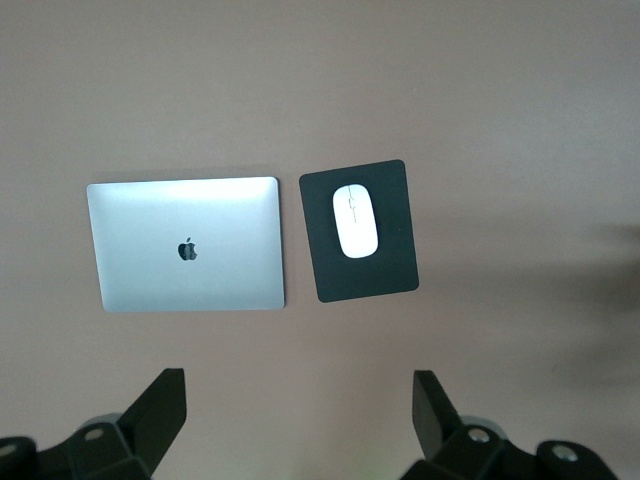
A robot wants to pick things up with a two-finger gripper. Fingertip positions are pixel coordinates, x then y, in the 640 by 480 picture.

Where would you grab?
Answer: [[330, 225], [379, 215]]

